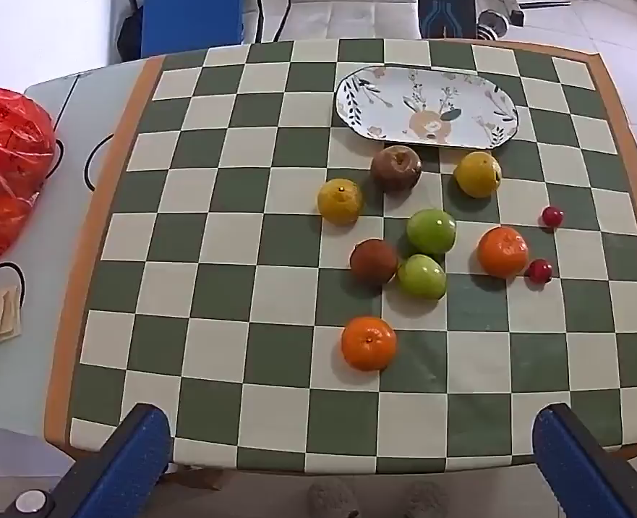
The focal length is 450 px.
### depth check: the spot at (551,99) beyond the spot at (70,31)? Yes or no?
no

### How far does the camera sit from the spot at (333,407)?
From the lens, the spot at (333,407) is about 493 mm away.

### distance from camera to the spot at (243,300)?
From the viewpoint of this photo, the spot at (243,300) is 553 mm away.

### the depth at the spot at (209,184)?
The camera sees the spot at (209,184) at a depth of 628 mm.

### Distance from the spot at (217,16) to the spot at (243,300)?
The straight-line distance between the spot at (243,300) and the spot at (217,16) is 927 mm.

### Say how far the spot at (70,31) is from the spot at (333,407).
The distance of the spot at (70,31) from the spot at (333,407) is about 1114 mm.

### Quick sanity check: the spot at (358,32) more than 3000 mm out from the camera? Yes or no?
no

